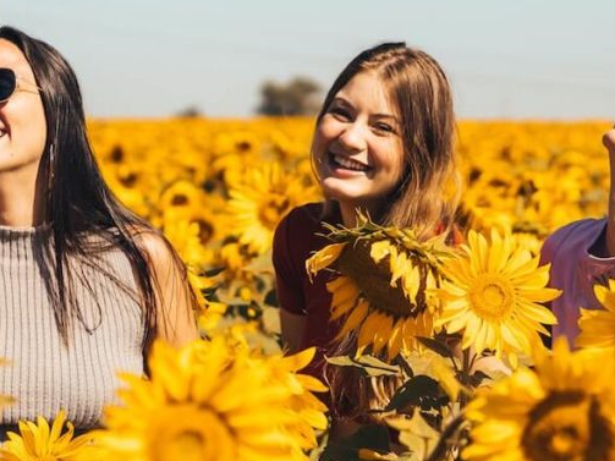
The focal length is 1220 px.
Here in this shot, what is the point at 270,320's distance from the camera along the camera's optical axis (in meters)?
4.80

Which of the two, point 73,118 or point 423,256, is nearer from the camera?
point 423,256

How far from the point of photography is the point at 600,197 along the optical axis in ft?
28.5

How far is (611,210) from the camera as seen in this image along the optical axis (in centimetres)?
291

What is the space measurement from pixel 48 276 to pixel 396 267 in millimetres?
947

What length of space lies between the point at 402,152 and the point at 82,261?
0.97 meters

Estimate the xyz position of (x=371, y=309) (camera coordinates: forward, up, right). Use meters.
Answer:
(2.48, -0.16, 0.13)

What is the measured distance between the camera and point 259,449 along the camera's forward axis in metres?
1.48

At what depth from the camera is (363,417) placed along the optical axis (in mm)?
3012

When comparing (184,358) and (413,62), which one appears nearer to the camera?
(184,358)

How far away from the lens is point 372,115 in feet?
11.1

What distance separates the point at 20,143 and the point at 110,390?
0.60m

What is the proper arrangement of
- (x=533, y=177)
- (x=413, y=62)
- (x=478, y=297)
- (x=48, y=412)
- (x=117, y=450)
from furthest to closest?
(x=533, y=177), (x=413, y=62), (x=48, y=412), (x=478, y=297), (x=117, y=450)

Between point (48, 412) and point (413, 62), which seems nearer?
point (48, 412)

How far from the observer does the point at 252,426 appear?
1462 millimetres

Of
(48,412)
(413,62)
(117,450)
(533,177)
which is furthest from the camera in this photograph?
(533,177)

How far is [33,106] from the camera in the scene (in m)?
2.85

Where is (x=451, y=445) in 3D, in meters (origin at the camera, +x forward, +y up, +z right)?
(1.94, -0.35, 0.23)

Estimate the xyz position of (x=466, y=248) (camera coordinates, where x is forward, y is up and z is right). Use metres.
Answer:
(2.44, -0.04, 0.32)

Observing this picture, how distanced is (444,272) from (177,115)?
45.5 m

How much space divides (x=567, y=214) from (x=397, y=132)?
3.78 metres

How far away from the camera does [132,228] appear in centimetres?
303

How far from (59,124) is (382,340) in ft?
3.25
